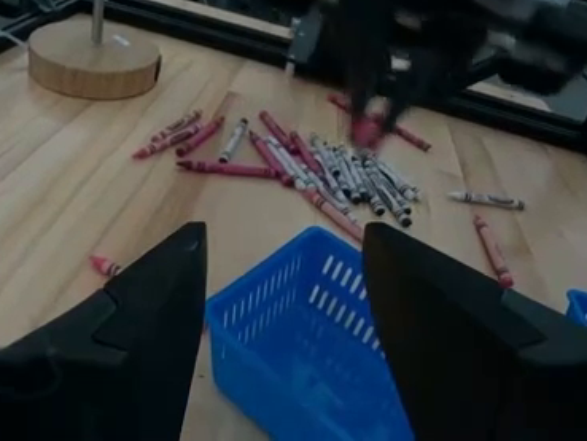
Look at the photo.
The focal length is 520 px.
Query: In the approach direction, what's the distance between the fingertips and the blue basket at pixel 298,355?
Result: 156 mm
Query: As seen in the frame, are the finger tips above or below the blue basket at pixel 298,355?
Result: above
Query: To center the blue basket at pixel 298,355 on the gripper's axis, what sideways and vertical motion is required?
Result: 21 mm to the right / 163 mm down
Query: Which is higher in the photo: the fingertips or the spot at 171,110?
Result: the spot at 171,110
